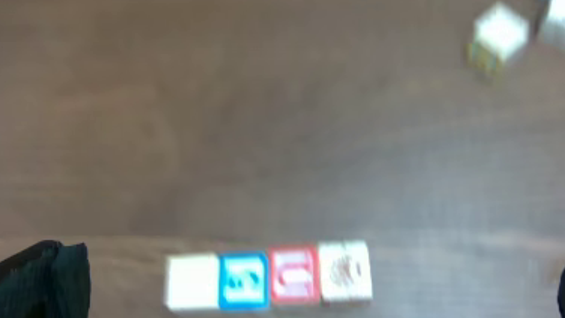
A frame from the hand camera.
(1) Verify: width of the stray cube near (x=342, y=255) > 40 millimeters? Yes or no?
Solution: No.
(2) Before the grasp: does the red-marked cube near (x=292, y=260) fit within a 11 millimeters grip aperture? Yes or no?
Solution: No.
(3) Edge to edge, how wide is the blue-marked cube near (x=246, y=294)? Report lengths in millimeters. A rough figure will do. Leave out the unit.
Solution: 28
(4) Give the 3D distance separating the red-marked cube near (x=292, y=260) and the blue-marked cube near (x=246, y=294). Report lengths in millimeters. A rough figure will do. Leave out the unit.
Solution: 33
